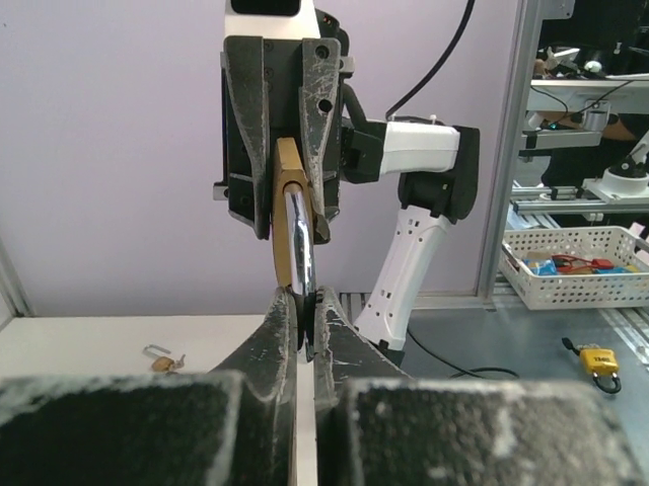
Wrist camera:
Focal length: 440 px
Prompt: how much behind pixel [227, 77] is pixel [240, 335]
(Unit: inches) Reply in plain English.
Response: The distance from the camera to pixel [240, 335] exceeds that to pixel [227, 77] by 24 inches.

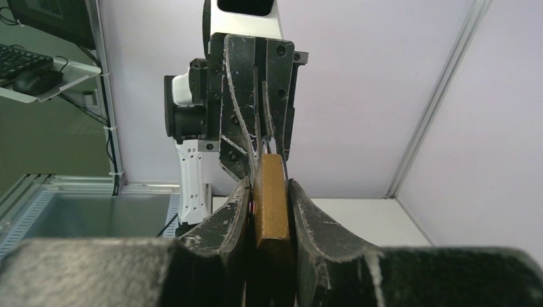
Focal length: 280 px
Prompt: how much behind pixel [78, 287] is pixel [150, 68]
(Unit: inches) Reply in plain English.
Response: The distance from the camera to pixel [150, 68] exceeds that to pixel [78, 287] by 28 inches.

